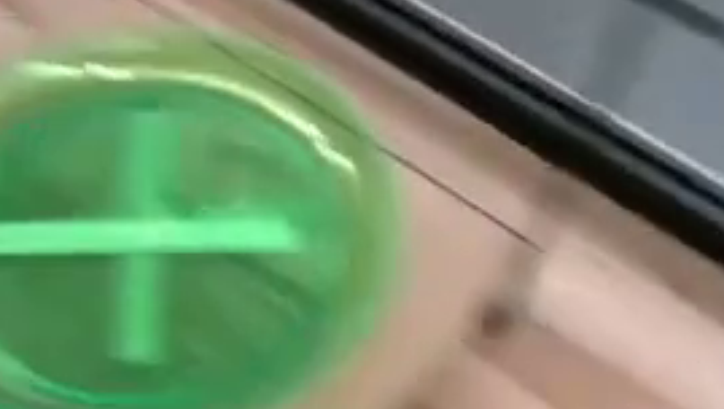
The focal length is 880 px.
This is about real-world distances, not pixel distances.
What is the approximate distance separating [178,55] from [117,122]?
0.105 feet

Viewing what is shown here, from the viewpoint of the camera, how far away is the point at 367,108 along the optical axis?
0.388 metres

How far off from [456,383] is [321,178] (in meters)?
0.086

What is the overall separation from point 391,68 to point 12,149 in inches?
6.95

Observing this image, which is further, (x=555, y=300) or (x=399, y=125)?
(x=399, y=125)

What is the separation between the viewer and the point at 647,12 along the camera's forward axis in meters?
1.813

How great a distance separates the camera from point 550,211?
0.360 meters

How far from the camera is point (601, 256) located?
34.8 centimetres

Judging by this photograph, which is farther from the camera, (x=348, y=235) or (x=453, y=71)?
(x=453, y=71)

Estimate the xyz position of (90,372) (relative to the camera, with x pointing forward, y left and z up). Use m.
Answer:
(0.249, 0.079, -0.049)

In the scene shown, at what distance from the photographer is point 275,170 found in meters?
0.301

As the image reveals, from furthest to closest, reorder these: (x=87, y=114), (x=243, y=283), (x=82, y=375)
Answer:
(x=87, y=114), (x=243, y=283), (x=82, y=375)

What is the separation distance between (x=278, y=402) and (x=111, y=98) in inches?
5.18

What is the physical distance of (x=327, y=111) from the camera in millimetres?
302

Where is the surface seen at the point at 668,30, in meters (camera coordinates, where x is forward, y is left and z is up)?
(1.774, -0.600, 0.335)

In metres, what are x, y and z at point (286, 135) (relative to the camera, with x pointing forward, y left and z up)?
(0.308, 0.026, 0.023)

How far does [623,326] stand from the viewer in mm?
327

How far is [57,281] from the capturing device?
0.268 metres

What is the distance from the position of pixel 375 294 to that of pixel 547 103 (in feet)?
0.502

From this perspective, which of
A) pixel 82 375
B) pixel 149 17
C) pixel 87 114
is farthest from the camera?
pixel 149 17

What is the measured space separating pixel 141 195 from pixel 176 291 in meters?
0.040

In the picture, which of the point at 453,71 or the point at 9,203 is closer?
the point at 9,203

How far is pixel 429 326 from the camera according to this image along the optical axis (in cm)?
26.8
